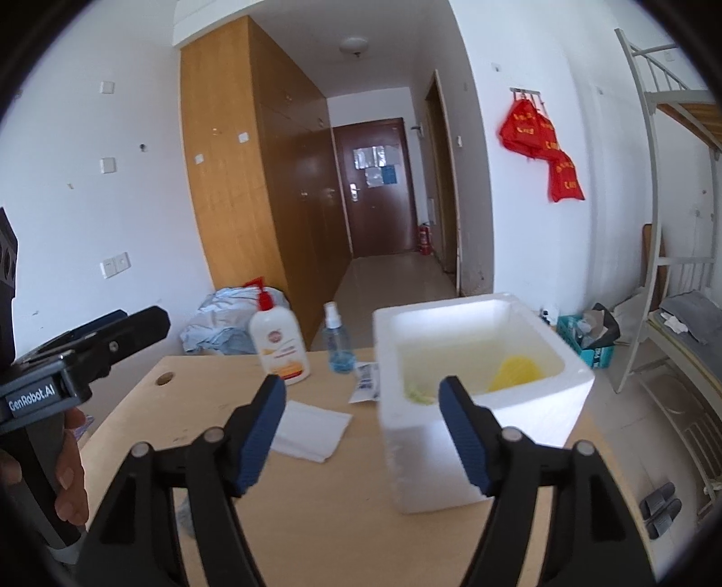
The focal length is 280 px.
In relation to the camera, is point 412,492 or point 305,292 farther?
point 305,292

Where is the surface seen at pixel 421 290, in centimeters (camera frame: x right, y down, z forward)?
(59.2, -16.3, 269.4)

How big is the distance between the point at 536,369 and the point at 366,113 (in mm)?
4123

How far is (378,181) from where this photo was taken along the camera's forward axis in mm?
3646

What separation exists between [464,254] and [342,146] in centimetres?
259.7

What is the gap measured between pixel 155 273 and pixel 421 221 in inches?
136.31

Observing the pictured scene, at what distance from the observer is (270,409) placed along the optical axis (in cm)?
9.1

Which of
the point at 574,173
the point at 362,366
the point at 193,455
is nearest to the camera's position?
the point at 193,455

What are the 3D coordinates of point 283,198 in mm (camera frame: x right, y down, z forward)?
(-527, -736, 1725)

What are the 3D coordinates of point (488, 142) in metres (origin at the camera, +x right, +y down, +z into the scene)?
(0.665, -0.855, 1.145)

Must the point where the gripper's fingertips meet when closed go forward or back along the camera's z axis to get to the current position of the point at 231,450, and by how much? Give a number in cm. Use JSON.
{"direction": "back", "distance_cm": 6.2}

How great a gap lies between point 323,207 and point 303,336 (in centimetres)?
149.5

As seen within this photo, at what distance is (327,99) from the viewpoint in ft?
10.413

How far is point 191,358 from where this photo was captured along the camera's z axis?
0.614 m

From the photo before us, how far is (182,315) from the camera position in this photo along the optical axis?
4.701 ft

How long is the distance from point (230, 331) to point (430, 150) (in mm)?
2690

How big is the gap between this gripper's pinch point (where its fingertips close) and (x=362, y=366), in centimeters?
35.7

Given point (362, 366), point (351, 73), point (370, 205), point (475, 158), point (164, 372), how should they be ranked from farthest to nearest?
point (370, 205), point (351, 73), point (475, 158), point (164, 372), point (362, 366)

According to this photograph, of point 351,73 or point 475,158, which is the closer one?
point 475,158

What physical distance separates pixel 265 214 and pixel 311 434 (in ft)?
4.860

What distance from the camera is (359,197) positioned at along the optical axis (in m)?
3.769

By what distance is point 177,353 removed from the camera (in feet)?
4.432

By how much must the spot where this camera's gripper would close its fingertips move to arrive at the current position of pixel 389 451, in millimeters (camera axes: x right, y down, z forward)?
(19, 68, 51)

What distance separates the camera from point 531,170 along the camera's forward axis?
1163mm

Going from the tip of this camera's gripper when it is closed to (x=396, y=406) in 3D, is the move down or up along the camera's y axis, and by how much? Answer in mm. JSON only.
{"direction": "down", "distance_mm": 32}

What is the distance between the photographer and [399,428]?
0.166 metres

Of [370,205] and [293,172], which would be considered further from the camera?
[370,205]
